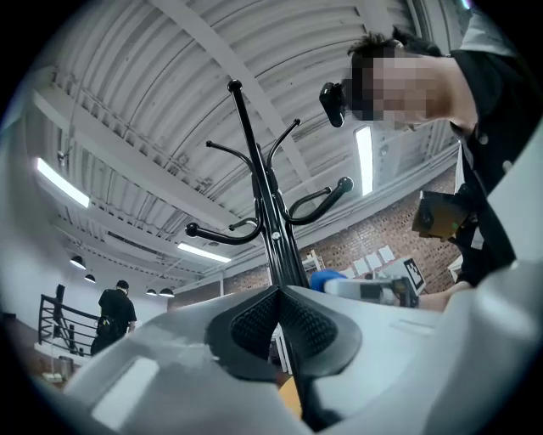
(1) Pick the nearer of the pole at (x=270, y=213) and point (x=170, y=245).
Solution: The pole at (x=270, y=213).
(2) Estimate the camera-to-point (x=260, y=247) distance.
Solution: ~2.91 m.
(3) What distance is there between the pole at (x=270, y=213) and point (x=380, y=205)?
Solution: ~3.01 m.
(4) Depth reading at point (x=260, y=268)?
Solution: ~3.11 m.
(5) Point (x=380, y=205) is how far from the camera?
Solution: ~2.23 m.
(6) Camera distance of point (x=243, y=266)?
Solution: ~3.39 m.
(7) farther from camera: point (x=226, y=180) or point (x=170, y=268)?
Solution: Point (x=170, y=268).
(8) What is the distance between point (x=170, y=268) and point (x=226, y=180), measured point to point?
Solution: ~3.28 m.
